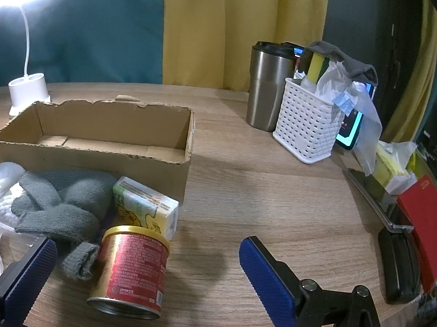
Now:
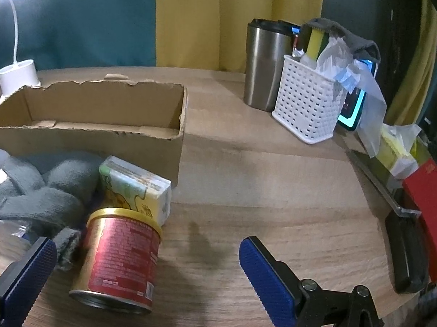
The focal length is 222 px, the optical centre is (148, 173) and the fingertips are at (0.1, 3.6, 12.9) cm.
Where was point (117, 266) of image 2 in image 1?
[132, 276]
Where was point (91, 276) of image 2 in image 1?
[109, 285]
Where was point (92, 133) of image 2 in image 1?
[108, 155]
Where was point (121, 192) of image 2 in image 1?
[133, 210]
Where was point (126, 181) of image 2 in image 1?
[138, 201]
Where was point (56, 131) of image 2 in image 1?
[72, 151]
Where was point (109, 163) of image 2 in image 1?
[122, 183]
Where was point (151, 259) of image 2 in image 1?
[161, 270]
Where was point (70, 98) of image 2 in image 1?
[81, 116]
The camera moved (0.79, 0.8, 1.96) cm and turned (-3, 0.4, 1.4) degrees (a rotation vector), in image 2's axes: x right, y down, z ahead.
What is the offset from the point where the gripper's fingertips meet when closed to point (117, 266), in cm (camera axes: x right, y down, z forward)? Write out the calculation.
In image 1: (132, 276)
Lens distortion: small
Without the rotation = (132, 276) rotated by (3, -0.4, -1.4) degrees = (133, 263)
Disparity in x = 133 - 117 = 16 px
Pixels from centre = 133 - 148 = -15 px
Depth = (focal length * move right - pixels from centre * move ahead) / disparity = (222 * 0.79 - (-15) * 1.96) / 16 = (175.38 - (-29.4)) / 16 = 204.78 / 16 = 12.8 cm
Right of the camera ~ -1.9 cm
Down from the camera ~ 5.8 cm
From the fingertips = (right, down, depth) - fingertips = (-1.9, 5.8, 12.8) - (0.1, 3.6, 12.9) = (-2.0, 2.2, -0.1) cm
Between the fingers? no
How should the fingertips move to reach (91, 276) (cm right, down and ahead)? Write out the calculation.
In image 1: (109, 285)
Lens distortion: too large to triangulate
Estimated depth ~ 11.4 cm
Right of the camera ~ -3.2 cm
Down from the camera ~ 5.9 cm
From the fingertips = (right, down, depth) - fingertips = (-3.2, 5.9, 11.4) - (0.1, 3.6, 12.9) = (-3.3, 2.3, -1.5) cm
Between the fingers? no
